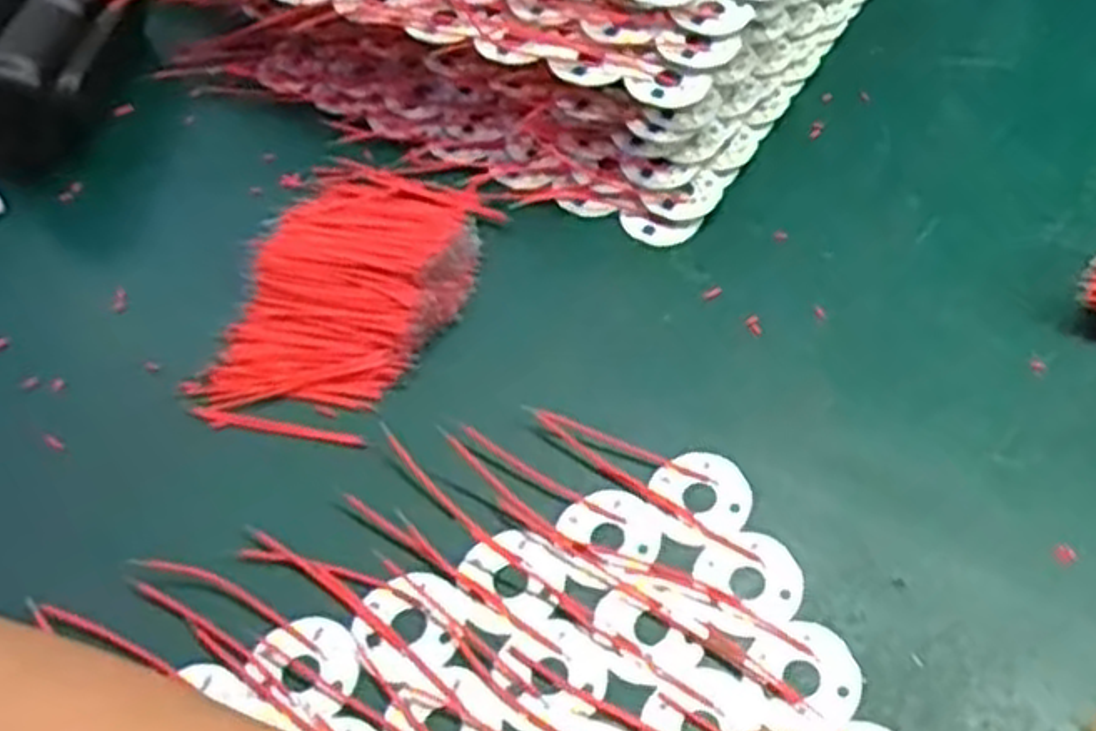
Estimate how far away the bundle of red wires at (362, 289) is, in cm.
39.0
